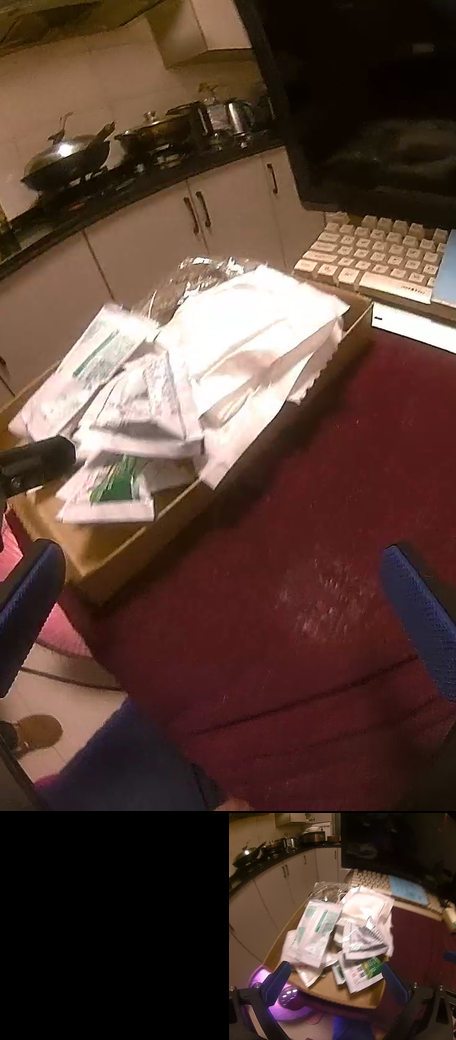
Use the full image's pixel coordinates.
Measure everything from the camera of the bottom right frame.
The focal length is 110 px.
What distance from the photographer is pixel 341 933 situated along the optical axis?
19.3 centimetres

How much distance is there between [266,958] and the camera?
0.508ft

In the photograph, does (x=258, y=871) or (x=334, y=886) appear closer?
(x=334, y=886)

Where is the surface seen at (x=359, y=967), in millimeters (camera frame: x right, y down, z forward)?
(27, 63, 154)

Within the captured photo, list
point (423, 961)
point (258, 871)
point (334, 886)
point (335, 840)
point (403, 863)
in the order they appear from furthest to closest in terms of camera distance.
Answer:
point (335, 840)
point (258, 871)
point (403, 863)
point (334, 886)
point (423, 961)

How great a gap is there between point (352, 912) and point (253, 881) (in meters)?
0.836

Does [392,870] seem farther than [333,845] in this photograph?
No

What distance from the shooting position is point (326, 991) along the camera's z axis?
0.532ft

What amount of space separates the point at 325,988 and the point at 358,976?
2.64 inches

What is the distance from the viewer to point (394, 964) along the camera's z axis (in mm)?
205

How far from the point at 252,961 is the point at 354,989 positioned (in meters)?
0.987

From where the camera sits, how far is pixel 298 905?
4.360 feet

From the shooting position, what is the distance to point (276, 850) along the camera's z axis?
90.3cm

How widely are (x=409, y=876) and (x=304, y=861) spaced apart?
127.9 centimetres

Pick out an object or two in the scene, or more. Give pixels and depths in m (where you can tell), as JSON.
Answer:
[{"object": "glowing purple fan", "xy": [288, 998]}, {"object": "green-labelled sachet", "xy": [367, 970], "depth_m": 0.148}, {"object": "shallow cardboard box", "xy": [351, 996], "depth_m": 0.158}]

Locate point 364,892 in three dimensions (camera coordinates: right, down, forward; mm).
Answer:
(55, -83, 248)

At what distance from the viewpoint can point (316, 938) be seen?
0.577ft

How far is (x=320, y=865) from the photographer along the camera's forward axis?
151.2 cm
